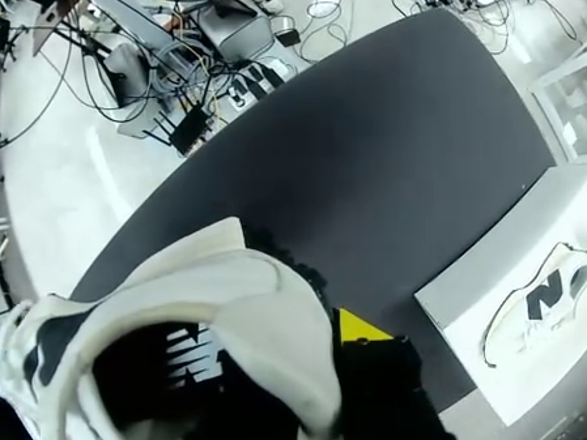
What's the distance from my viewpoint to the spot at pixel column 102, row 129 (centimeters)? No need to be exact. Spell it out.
One hundred twenty-nine centimetres.
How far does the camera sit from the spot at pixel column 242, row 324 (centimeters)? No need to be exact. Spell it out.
Eight centimetres.
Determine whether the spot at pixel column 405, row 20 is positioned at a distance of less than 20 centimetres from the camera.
Nope.
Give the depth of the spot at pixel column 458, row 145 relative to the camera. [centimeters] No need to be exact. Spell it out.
Thirty-eight centimetres.
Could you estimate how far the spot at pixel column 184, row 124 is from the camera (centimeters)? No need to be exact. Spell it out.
One hundred nine centimetres.
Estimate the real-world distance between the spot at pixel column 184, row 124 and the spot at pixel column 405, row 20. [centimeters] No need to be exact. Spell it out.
Ninety-nine centimetres.
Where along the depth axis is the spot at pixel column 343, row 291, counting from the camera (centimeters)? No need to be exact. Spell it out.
Forty-three centimetres.
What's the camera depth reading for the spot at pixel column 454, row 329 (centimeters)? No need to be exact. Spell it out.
Twenty-seven centimetres.
